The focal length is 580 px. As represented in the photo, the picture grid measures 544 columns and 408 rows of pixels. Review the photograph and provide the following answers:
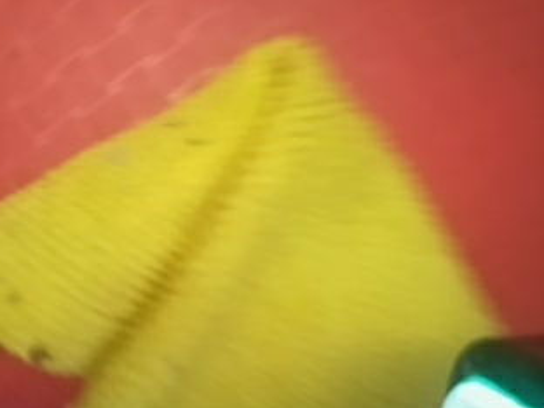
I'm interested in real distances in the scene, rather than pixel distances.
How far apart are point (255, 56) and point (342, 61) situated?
0.67 inches

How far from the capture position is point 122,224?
10.2cm

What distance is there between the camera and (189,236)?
10.3cm

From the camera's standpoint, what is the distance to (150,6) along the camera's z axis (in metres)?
0.107

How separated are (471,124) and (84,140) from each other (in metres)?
0.075

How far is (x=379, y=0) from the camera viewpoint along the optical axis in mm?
114

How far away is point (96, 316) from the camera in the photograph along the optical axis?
0.099m

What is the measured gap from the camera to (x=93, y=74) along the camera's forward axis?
10.5 cm

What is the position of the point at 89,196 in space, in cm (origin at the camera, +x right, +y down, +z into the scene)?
(-3.3, -0.2, 10.2)

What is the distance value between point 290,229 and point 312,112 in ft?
0.073

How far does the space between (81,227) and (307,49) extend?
0.176ft

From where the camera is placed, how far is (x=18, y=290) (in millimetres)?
99

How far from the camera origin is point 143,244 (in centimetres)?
10.1

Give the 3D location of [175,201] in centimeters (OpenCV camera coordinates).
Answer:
(-1.7, -0.1, 10.3)

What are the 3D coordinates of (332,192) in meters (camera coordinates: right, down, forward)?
(0.011, -0.002, 0.110)

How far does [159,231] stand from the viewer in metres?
0.102

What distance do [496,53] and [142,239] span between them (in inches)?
3.10

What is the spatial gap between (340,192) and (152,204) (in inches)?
1.40
